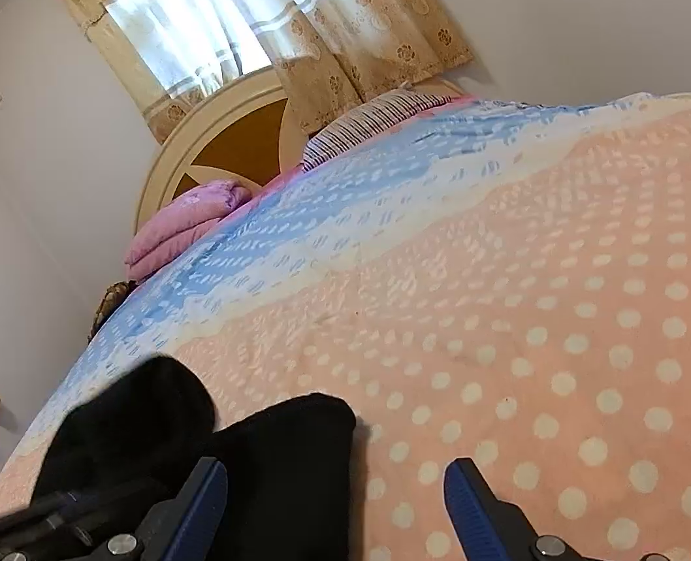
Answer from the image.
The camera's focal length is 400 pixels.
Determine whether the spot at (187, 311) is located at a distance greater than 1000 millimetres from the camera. no
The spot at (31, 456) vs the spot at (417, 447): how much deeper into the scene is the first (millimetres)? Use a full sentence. The camera's distance to the spot at (31, 456) is greater than its distance to the spot at (417, 447) by 431 millimetres.
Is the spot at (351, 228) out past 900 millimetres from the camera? no
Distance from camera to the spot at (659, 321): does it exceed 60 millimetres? yes
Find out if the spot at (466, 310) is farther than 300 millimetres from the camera no
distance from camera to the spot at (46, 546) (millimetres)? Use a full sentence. Relative to the camera, the spot at (46, 546) sits at a depth of 98 millimetres.
